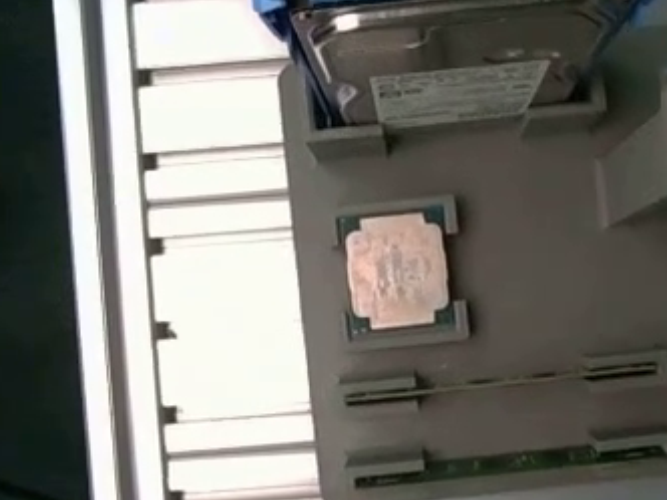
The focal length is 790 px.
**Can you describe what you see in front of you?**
I see a gray fixture holding computer parts, including a processor, two thin circuit boards on edge and a hard drive, beside a bright slotted metal frame.

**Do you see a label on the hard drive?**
Yes, a white one.

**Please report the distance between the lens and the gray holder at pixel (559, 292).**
35.2 cm

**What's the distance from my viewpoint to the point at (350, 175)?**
37.0 cm

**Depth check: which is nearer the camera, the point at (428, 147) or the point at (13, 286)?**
the point at (428, 147)

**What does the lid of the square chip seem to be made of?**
It seems to be made of metal.

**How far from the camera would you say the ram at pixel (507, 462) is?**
34.8 cm

